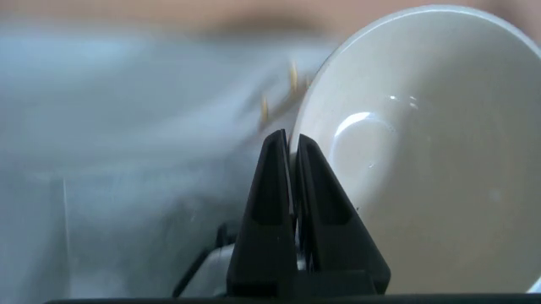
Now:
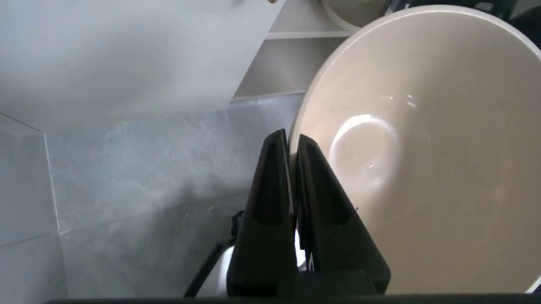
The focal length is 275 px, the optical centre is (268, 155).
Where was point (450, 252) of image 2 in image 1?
out of view
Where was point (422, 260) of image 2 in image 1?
out of view
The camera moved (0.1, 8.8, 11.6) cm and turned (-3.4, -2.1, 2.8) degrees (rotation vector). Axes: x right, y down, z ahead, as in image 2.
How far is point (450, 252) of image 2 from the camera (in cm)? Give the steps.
Same point in image 1: out of view, so can't triangulate
Estimated depth ≈ 15.0 cm
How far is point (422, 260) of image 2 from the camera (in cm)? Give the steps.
Same point in image 1: out of view, so can't triangulate
Estimated depth ≈ 15.2 cm
